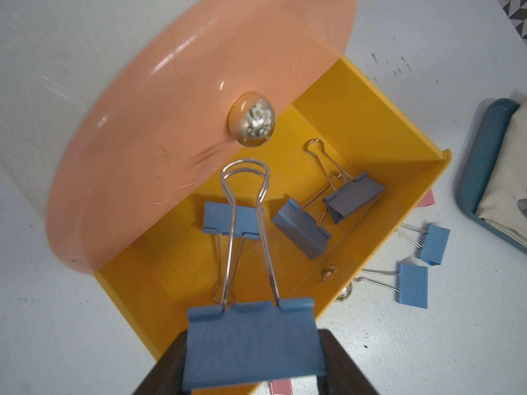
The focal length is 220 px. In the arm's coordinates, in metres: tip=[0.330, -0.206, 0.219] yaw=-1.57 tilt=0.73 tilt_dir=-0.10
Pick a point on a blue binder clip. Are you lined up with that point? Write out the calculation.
Blue binder clip: at (251, 343)
Where the gripper would land, going straight down: (244, 336)
Gap right in the picture ≈ 0.002 m
Gap up in the picture ≈ -0.001 m
Picture right, in the arm's axes = (cos(yaw), sin(yaw)) = (cos(-1.57), sin(-1.57)) = (0.001, -1.000)
Picture up, in the arm's axes = (-sin(yaw), cos(yaw)) = (1.000, 0.001)
Move = gap right × picture right + gap up × picture up = 0.002 × (0.001, -1.000) + (-0.001) × (1.000, 0.001) = (-0.001, -0.002) m
Target = tip + move = (0.330, -0.206) + (-0.001, -0.002) = (0.329, -0.208) m
Distance to move = √((-0.001)² + (-0.002)²) = 0.002 m
Lined up (within 0.02 m)? 0.002 < 0.02, so yes
